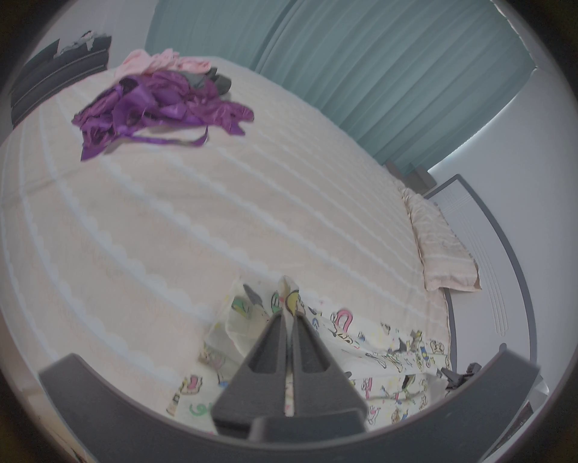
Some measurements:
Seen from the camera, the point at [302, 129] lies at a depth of twenty inches.
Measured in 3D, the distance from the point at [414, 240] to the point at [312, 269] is twenty-five inches.
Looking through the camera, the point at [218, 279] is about six inches away.
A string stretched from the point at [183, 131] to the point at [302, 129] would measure sixteen inches.
